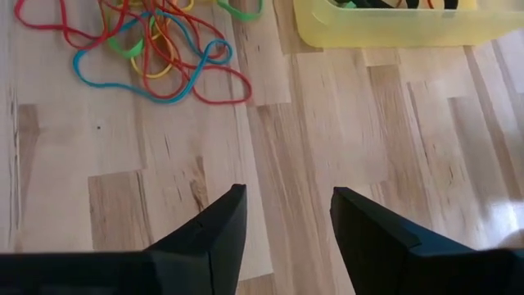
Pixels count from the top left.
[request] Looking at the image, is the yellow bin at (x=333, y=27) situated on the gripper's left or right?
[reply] right
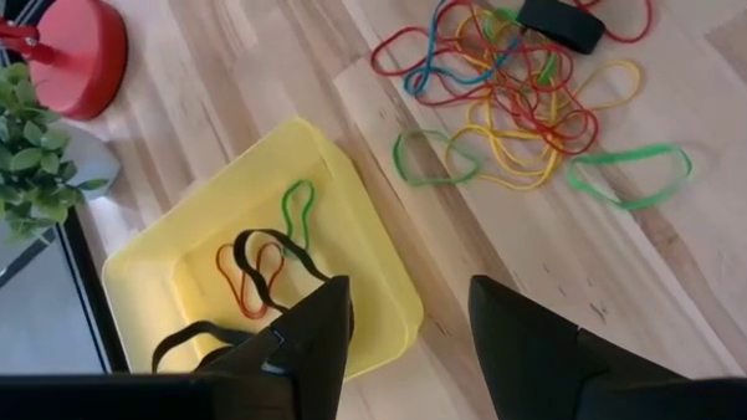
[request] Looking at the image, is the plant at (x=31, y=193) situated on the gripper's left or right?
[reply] left
